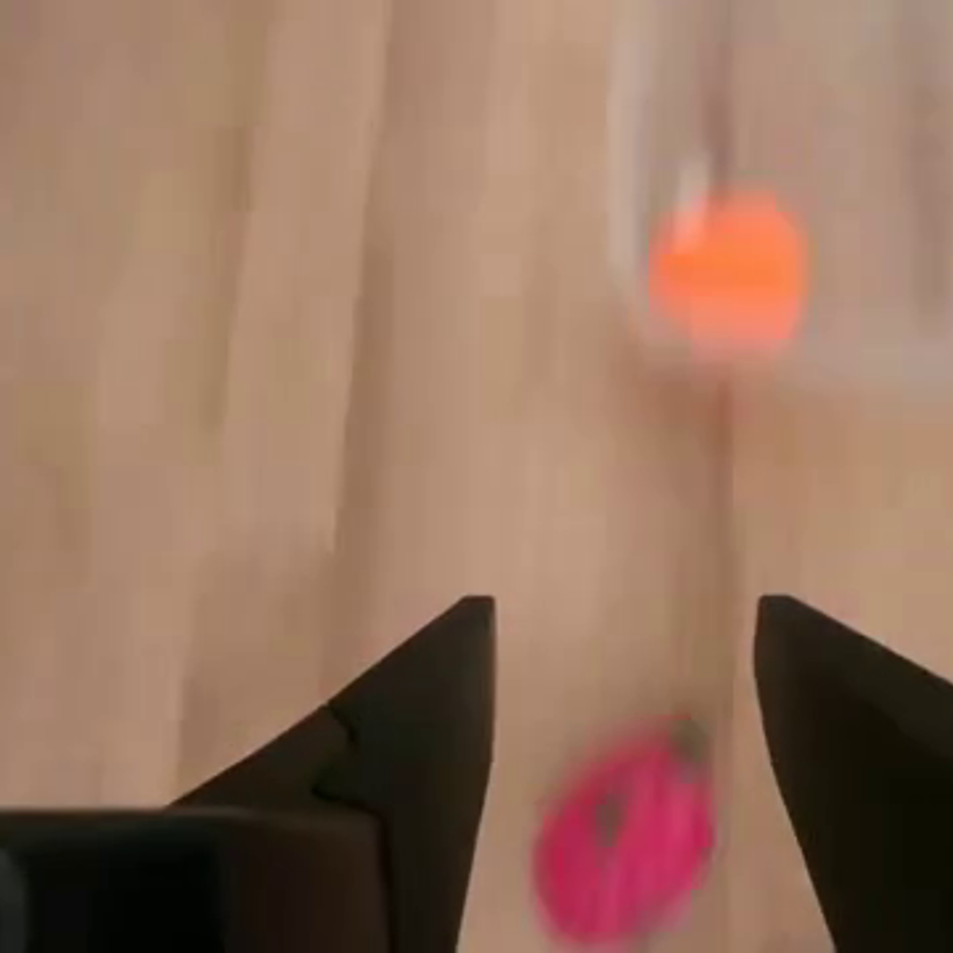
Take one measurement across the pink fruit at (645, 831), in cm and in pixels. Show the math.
Physical size ≈ 5.5 cm
Edge pixels: (533, 858), (713, 815)
Size in the image = √((713 - 533)² + (858 - 815)²) = 185 px
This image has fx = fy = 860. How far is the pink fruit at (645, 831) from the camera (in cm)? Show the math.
Depth = focal length × physical size / size in the image = 860 × 5.5 / 185 = 25.6 cm
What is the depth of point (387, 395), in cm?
31.5
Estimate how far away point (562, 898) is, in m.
0.25
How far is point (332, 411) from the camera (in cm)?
31.3
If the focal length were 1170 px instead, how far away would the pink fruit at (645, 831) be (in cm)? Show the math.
Depth = focal length × physical size / size in the image = 1170 × 5.5 / 185 = 34.8 cm
